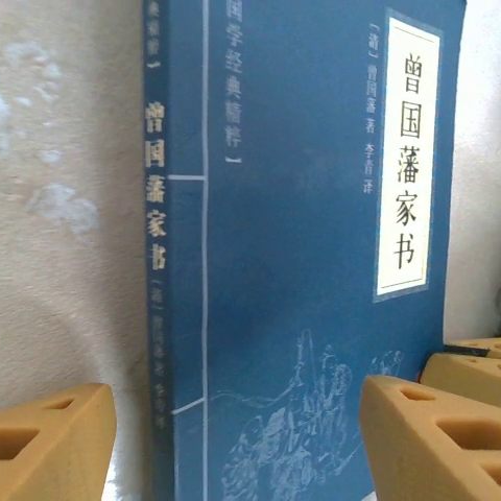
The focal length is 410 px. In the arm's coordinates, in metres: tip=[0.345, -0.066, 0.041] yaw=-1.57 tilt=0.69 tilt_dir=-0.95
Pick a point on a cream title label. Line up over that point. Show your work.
Cream title label: at (409, 146)
Spot straight below the gripper: (213, 383)
Offset right in the image ~ 0.081 m
Offset up in the image ~ 0.067 m
Image right, in the arm's axes = (cos(yaw), sin(yaw)) = (cos(-1.57), sin(-1.57)) = (0.001, -1.000)
Image up, in the arm's axes = (-sin(yaw), cos(yaw)) = (1.000, 0.001)
Move = offset right * image right + offset up * image up = 0.081 * (0.001, -1.000) + 0.067 * (1.000, 0.001) = (0.067, -0.081) m
New position = tip + move = (0.345, -0.066) + (0.067, -0.081) = (0.412, -0.147) m
Distance to move = sqrt(0.067**2 + (-0.081)**2) = 0.105 m
Lined up to begin with (within 0.02 m)? 0.105 >= 0.02, so no
